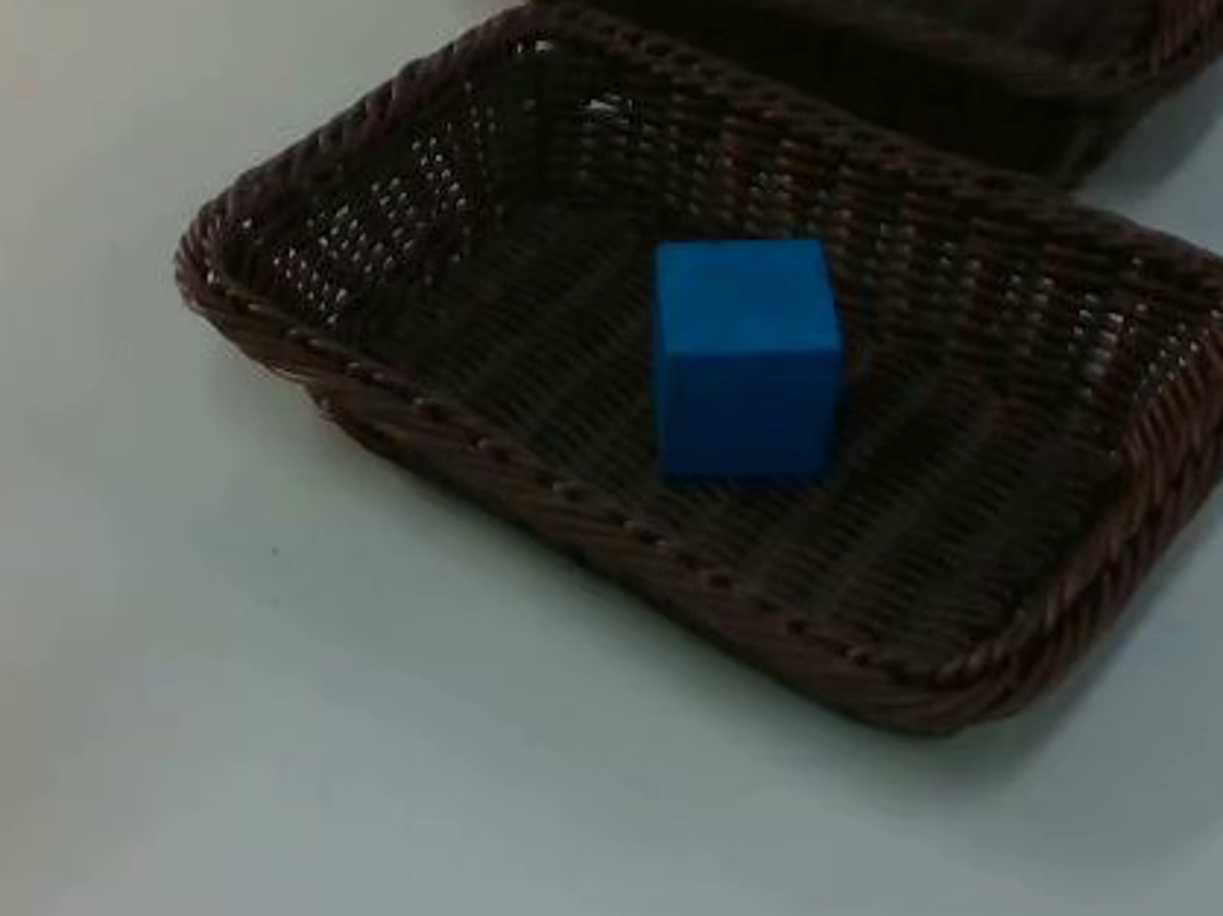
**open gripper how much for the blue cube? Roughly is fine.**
Approximately 5 cm.

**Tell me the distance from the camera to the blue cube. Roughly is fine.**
It's about 49 cm away.

